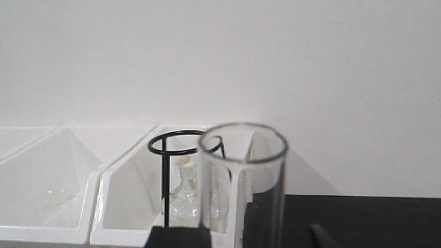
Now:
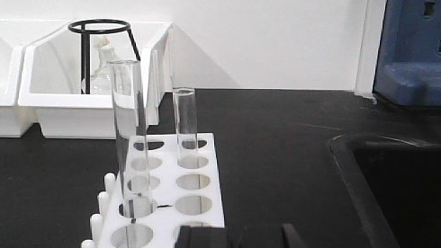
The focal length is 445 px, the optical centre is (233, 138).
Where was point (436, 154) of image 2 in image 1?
out of view
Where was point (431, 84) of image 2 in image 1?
out of view
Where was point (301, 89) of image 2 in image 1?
[418, 197]
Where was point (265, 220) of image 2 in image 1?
out of view
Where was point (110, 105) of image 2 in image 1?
hidden
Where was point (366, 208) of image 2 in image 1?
out of view
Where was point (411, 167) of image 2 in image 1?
out of view
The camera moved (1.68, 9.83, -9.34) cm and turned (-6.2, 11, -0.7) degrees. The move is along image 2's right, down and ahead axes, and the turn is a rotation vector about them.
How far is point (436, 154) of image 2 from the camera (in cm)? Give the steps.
In image 1: out of view, so can't triangulate
Depth ≈ 57.4 cm
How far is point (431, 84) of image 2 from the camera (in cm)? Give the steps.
In image 1: out of view, so can't triangulate
Depth ≈ 64.6 cm
